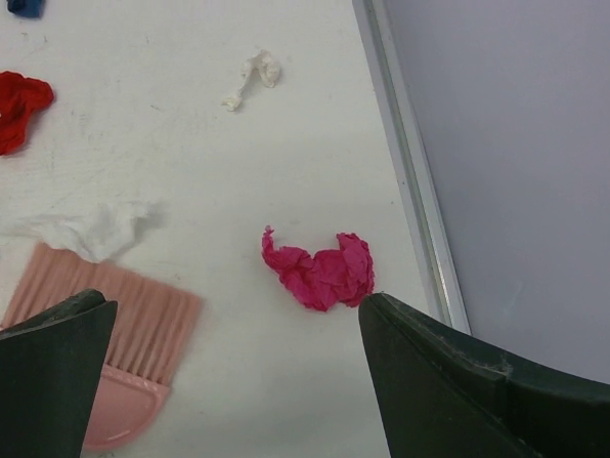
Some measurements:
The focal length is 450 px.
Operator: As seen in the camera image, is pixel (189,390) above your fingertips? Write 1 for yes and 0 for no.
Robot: 0
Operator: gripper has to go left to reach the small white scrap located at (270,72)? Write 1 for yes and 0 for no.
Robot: 0
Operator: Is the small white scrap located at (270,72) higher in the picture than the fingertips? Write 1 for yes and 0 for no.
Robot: 1
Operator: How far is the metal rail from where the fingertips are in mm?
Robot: 266 mm
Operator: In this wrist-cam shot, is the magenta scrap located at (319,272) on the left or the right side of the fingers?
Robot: right
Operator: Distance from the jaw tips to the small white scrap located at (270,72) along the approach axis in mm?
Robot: 246 mm
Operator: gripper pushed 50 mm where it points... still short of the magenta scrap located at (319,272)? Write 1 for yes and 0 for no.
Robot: 1
